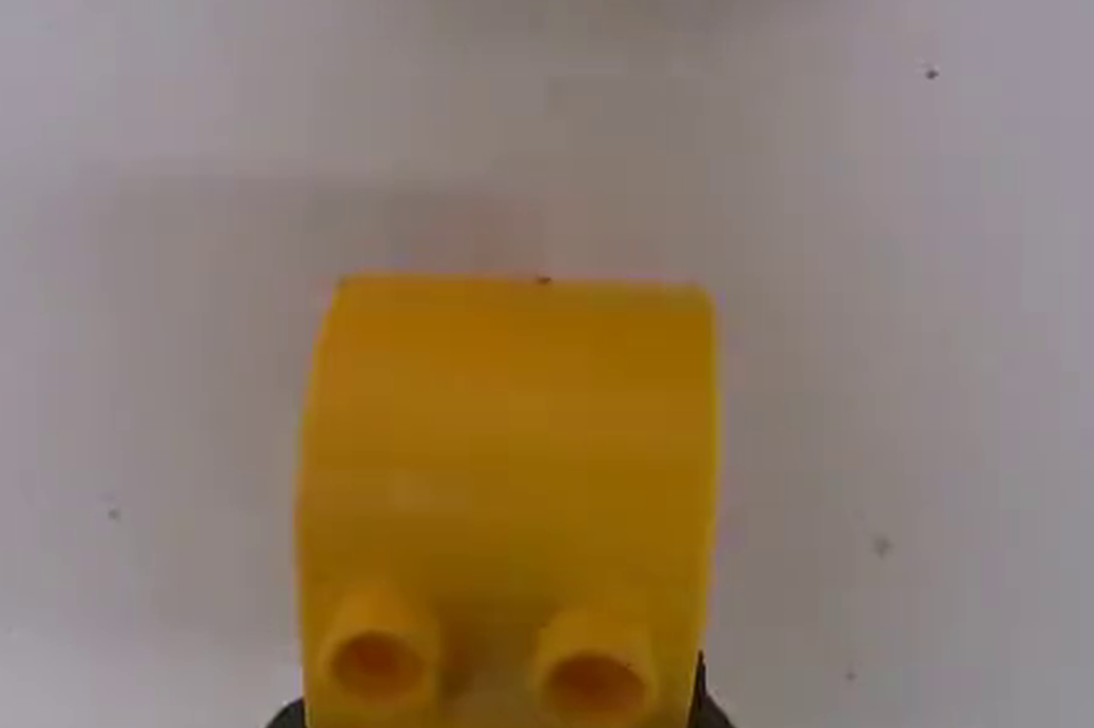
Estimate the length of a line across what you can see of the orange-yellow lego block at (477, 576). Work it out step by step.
Actual span ≈ 3.2 cm
Edges: (300, 563), (705, 594)
Apparent span = sqrt((705 - 300)^2 + (594 - 563)^2) = 406 px
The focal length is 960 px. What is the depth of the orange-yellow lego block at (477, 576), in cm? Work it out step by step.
Distance = focal length * actual span / apparent span = 960 * 3.2 / 406 = 7.6 cm
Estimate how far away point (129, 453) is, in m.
0.122
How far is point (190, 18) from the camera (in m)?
0.098
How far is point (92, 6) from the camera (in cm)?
9.9
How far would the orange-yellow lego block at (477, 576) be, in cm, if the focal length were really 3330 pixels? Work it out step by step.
Distance = focal length * actual span / apparent span = 3330 * 3.2 / 406 = 26.2 cm
